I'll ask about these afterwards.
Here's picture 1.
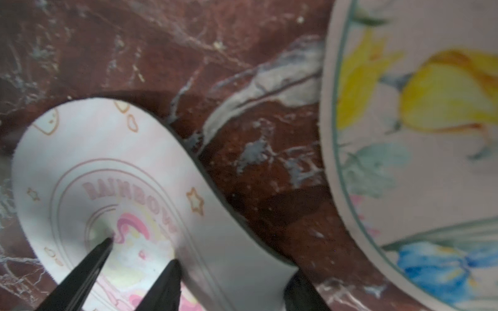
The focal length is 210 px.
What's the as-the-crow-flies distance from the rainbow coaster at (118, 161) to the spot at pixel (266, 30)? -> 7.5 centimetres.
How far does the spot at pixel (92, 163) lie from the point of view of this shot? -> 8.8 centimetres.
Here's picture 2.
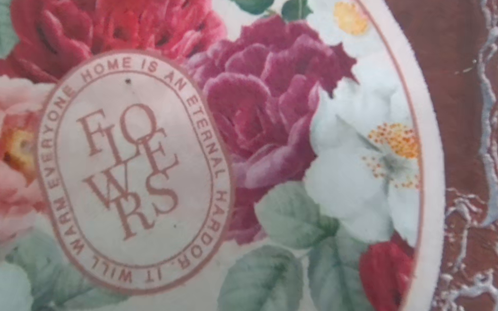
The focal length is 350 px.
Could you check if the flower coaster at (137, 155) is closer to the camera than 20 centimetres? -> Yep.
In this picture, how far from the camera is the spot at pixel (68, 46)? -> 10.5 centimetres.
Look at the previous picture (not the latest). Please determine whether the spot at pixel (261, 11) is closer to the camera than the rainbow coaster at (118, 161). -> Yep.
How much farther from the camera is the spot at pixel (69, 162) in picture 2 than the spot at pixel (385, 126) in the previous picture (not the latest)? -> 3.4 centimetres.
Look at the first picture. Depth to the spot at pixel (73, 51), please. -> 7.3 centimetres.
